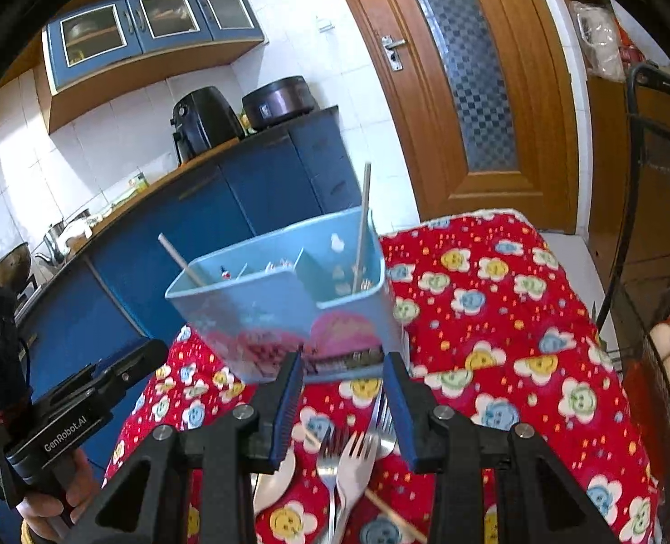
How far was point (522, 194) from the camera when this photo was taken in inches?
41.91

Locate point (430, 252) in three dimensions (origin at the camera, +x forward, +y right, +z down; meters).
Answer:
(0.357, 0.128, -0.027)

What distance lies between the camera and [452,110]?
3.255ft

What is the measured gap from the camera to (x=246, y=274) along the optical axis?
254 millimetres

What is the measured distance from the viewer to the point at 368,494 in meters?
0.145

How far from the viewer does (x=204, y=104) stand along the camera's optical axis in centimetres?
83.1

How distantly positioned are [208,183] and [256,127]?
58.0 centimetres

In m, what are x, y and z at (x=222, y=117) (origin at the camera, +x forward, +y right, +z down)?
(0.899, -0.438, -0.609)

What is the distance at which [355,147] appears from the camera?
1344mm

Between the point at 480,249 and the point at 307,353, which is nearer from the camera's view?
the point at 307,353

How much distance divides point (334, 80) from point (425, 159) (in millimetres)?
597

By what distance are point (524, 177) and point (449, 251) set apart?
1.071 m

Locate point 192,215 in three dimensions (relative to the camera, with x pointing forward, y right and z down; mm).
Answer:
(681, -389, -160)

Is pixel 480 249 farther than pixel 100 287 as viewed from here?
No

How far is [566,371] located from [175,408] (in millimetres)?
407

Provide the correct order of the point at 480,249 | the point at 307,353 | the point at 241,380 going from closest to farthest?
the point at 307,353 < the point at 241,380 < the point at 480,249

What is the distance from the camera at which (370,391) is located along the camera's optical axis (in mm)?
215

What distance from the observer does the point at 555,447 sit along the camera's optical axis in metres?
0.115

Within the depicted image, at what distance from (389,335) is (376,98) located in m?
1.276

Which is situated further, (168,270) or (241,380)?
(168,270)

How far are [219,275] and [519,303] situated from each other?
1.010ft

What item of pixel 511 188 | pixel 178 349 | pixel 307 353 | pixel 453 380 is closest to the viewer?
pixel 453 380

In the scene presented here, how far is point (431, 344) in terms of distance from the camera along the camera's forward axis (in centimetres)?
25.0
